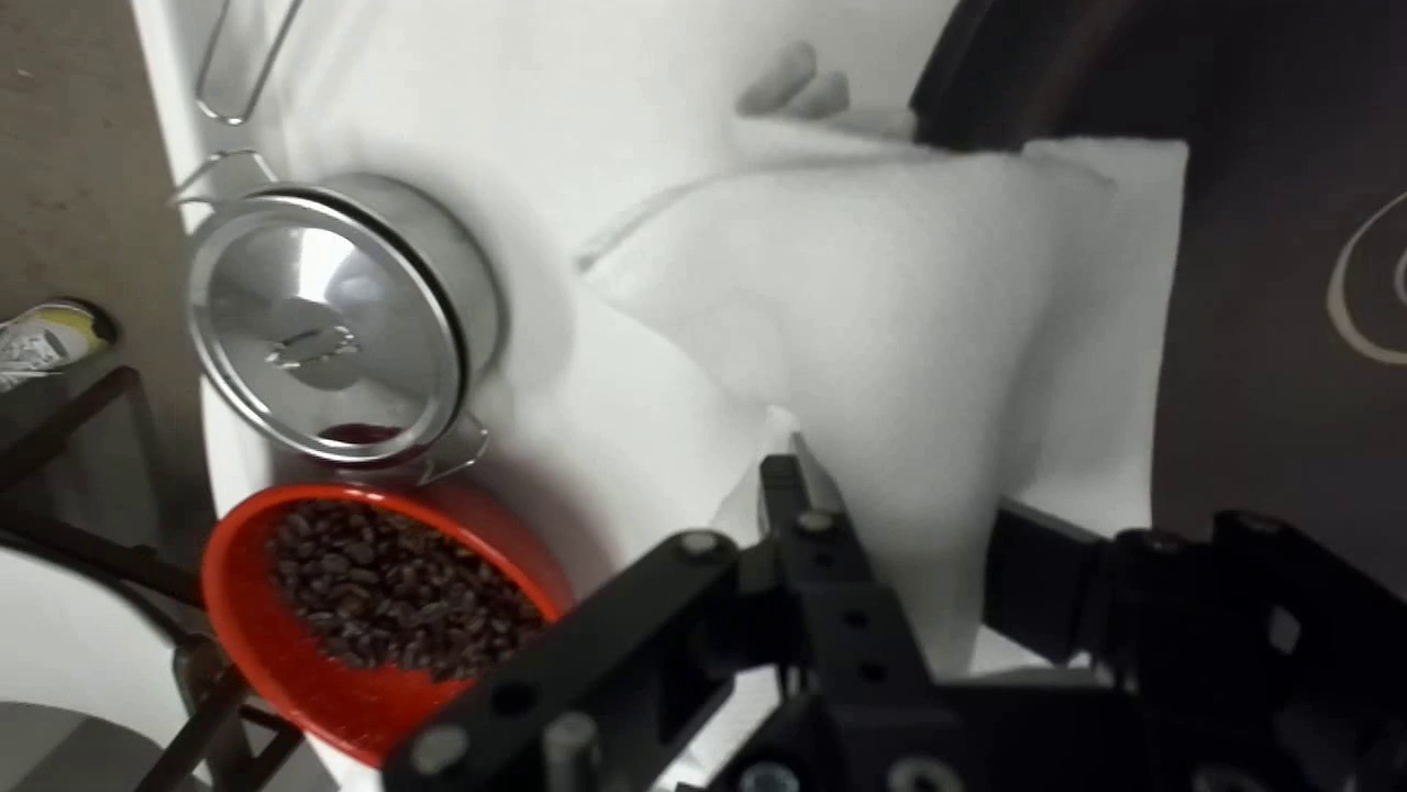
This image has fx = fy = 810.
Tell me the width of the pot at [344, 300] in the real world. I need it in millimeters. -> about 103 mm
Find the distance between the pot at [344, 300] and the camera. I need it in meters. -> about 0.265 m
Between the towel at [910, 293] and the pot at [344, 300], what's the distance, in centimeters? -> about 20.4 cm
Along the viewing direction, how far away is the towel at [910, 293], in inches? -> about 5.1 in
